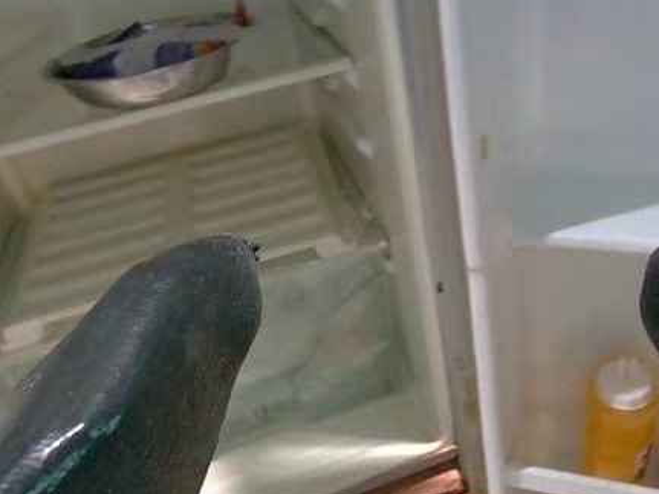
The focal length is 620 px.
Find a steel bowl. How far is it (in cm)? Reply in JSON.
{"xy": [178, 80], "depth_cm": 46.6}
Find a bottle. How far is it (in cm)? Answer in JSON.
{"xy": [620, 435], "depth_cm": 46.3}
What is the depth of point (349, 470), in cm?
65.1
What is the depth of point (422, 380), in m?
0.63
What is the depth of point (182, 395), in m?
0.07
